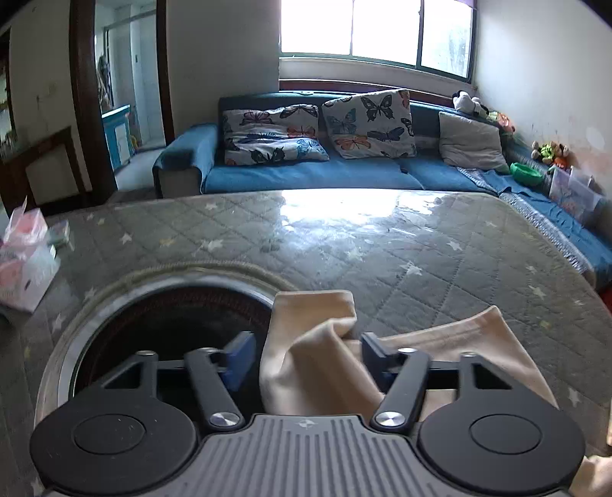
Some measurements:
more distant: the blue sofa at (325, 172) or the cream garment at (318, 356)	The blue sofa.
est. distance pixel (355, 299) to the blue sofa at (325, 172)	1.209 m.
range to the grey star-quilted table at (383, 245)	0.361 m.
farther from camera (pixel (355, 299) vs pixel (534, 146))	Pixel (534, 146).
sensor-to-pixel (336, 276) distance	0.314 m.
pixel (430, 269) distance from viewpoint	0.325 m.
